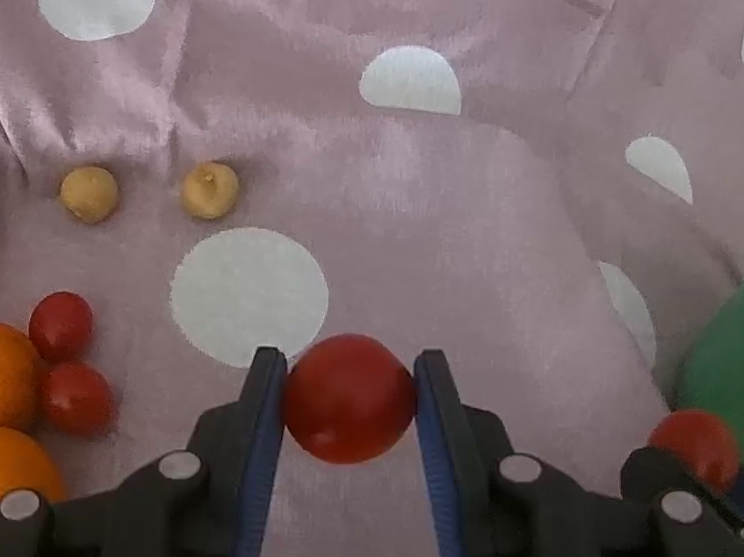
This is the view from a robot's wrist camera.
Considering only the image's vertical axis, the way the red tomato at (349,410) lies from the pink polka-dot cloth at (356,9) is down.
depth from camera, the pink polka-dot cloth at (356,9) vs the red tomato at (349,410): farther
